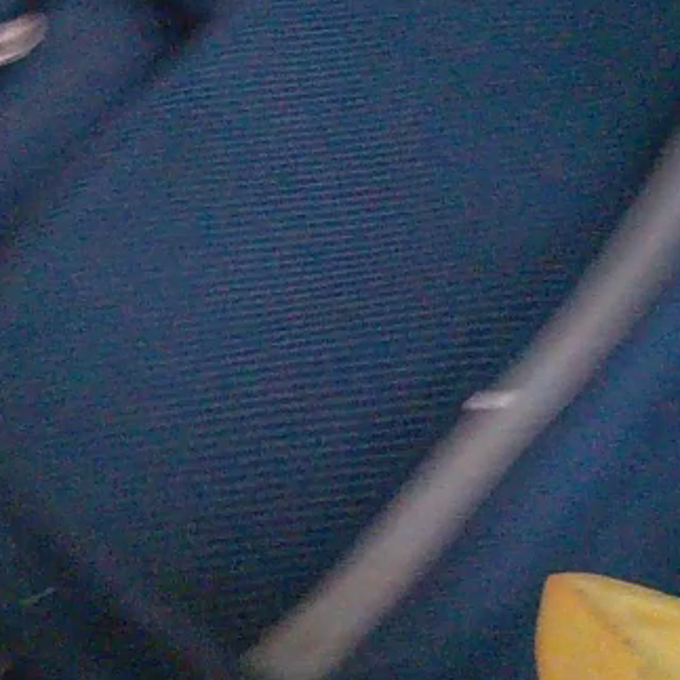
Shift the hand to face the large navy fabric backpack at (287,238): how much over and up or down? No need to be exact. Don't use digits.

right by one centimetre / up by one centimetre

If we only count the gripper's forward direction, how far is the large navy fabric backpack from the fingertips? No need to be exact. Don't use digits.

ten centimetres

